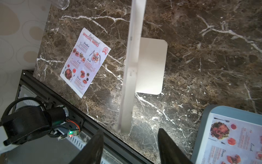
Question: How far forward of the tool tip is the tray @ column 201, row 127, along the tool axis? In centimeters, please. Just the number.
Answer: 9.9

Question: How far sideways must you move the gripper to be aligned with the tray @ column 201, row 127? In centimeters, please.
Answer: right: 17.9

